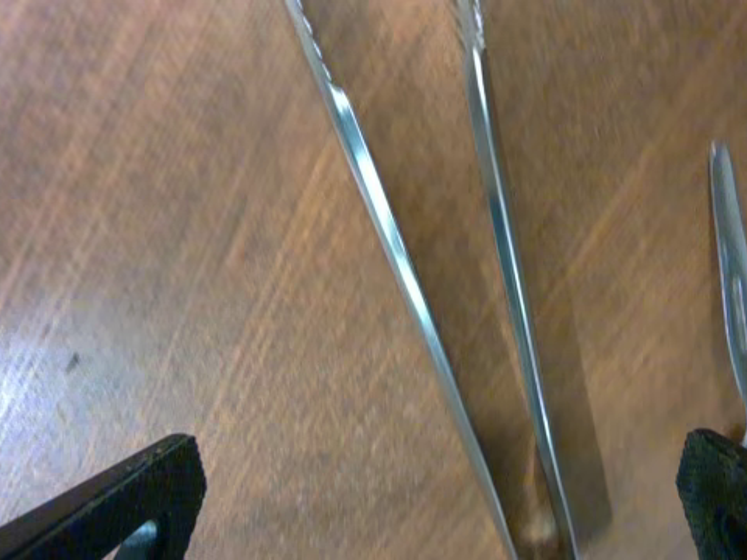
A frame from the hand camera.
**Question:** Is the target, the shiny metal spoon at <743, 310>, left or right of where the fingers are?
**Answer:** It's right for the shiny metal spoon at <743, 310>.

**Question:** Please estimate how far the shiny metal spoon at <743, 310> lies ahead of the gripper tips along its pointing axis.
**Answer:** 7.1cm or so.

